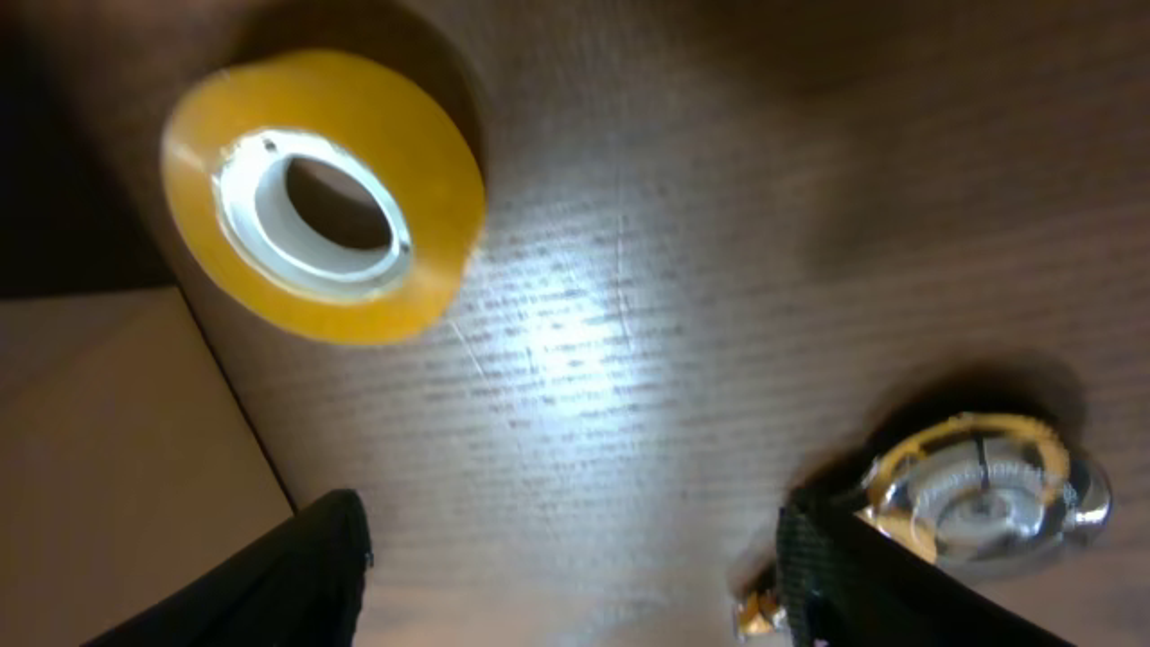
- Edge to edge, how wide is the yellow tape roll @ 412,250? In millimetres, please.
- 57 millimetres
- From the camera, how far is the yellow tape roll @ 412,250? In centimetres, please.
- 11 centimetres
